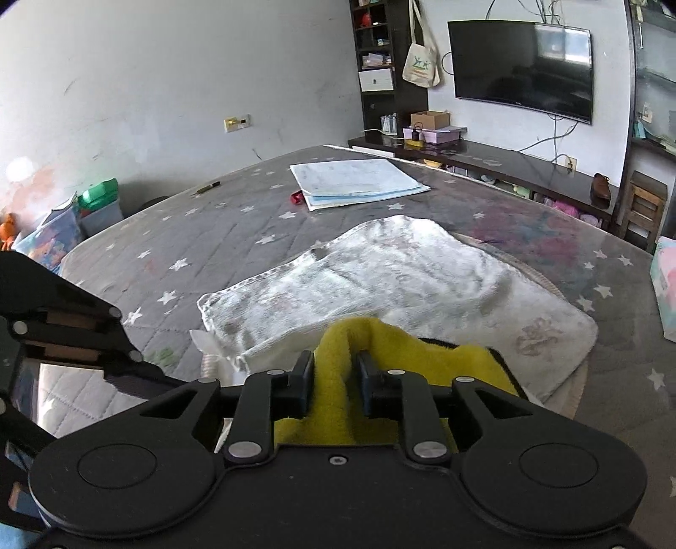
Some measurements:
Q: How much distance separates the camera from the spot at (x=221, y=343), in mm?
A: Approx. 261 millimeters
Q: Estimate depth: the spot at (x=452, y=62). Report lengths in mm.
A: Approx. 1870 millimeters
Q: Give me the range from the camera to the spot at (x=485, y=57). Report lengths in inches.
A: Approx. 65.1 inches
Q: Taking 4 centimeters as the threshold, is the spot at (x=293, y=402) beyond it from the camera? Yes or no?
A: Yes
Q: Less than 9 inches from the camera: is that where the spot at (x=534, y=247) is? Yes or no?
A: No
